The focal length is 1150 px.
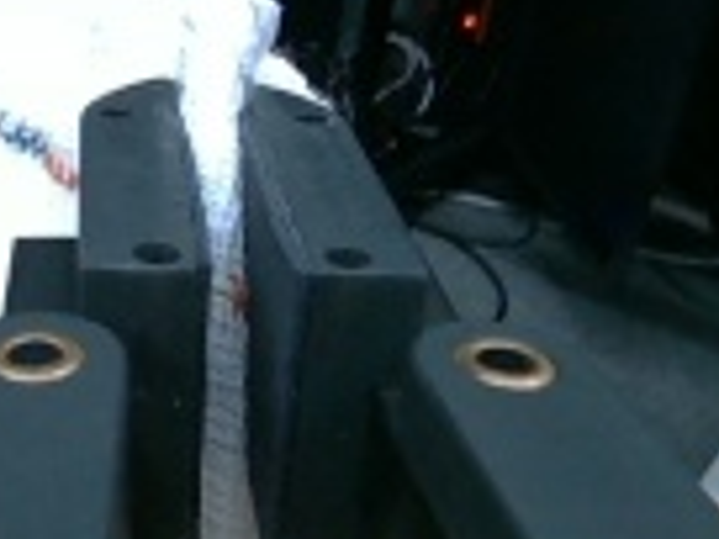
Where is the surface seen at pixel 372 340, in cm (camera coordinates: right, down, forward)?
(0.1, 0.5, 8.0)

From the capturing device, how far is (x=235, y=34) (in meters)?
0.11

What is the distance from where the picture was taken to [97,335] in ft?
0.23

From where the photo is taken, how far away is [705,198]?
217.5 cm

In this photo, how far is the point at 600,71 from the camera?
1.79 metres

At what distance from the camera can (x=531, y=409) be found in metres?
0.07

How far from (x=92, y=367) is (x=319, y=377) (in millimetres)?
18

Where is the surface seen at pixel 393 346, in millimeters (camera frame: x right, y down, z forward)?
(2, 5, 80)

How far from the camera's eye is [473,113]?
7.059ft

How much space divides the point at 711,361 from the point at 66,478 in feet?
6.09

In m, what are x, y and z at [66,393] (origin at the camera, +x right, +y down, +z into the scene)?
(-0.017, 0.007, 0.065)

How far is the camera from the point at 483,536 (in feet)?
0.21

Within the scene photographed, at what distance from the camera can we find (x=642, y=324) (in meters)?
1.91

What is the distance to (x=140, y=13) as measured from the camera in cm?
12.6

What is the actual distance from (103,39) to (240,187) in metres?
0.04

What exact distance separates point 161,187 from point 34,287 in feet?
0.04
